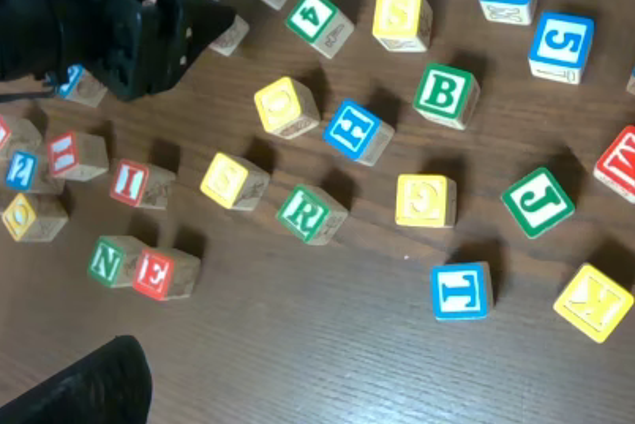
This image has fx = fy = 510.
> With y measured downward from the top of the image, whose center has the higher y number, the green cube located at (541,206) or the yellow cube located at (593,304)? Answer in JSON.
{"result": "the yellow cube"}
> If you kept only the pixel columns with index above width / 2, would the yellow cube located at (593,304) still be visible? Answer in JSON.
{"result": "yes"}
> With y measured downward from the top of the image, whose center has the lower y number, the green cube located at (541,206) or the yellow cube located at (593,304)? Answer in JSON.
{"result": "the green cube"}
